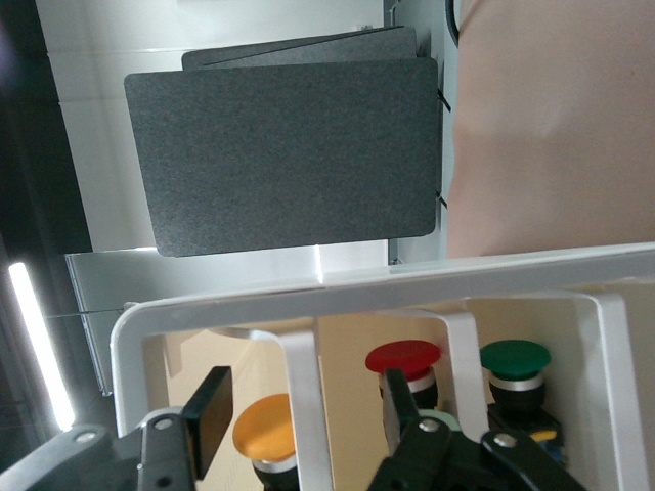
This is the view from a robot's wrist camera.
In the wrist camera view, aligning the jaws with the red-capped button @ 410,355 takes a move of five centimetres right and one centimetre up.
Lining the jaws up with the orange button @ 262,435 requires a translation of two centimetres left and two centimetres down.
In the photo, the green-capped button @ 513,358 is found to the right of the gripper.
The red-capped button @ 410,355 has a depth from the camera of twenty centimetres.
